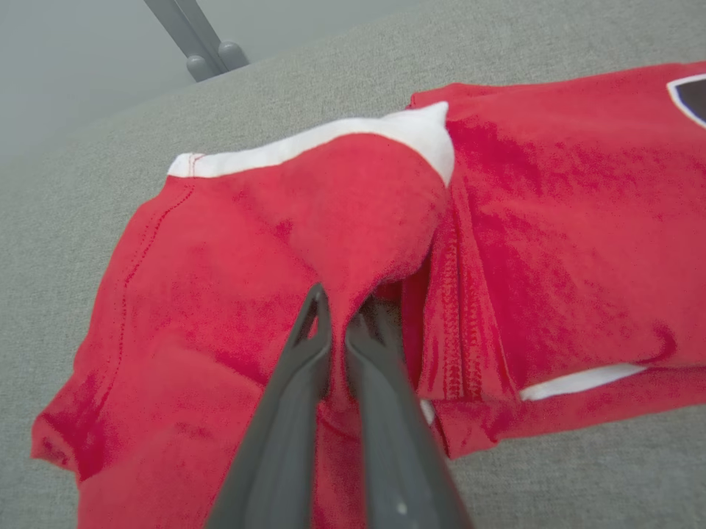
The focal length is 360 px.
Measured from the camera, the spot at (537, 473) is 0.146 m away.
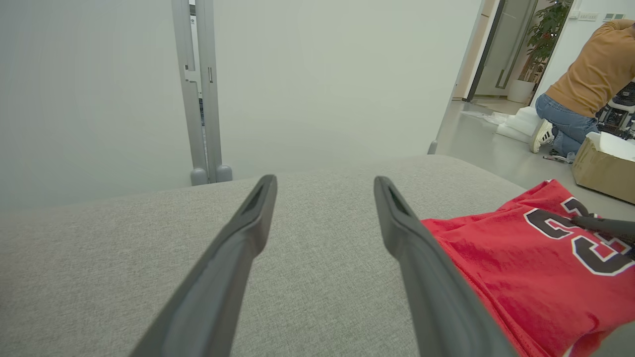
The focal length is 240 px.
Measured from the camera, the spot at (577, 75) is 1.473 m away.
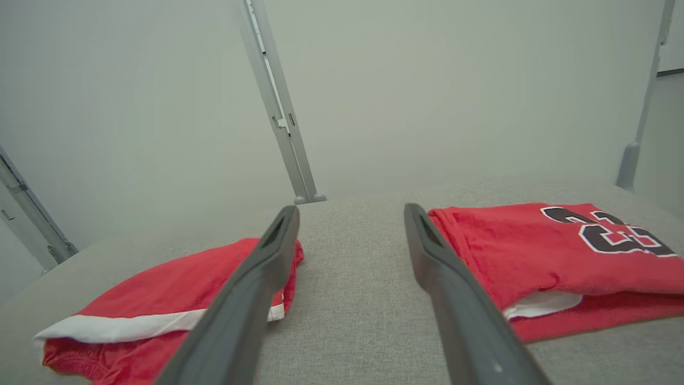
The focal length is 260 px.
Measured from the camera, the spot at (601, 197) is 0.350 m away.
